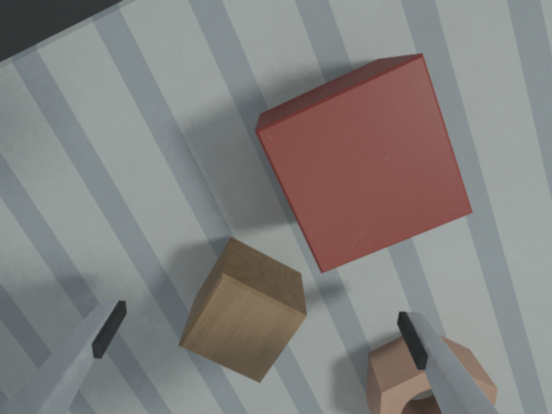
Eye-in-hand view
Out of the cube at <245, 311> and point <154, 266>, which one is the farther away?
point <154, 266>

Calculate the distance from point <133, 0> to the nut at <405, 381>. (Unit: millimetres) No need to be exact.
~144 millimeters

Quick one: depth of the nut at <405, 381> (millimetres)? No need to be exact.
~132 millimeters

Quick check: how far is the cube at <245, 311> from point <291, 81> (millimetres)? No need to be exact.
~69 millimeters

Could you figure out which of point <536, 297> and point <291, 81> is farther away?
point <536, 297>

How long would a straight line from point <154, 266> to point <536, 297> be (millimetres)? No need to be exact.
~137 millimeters

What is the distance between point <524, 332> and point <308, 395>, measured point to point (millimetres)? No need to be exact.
~85 millimeters

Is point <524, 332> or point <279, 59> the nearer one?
point <279, 59>

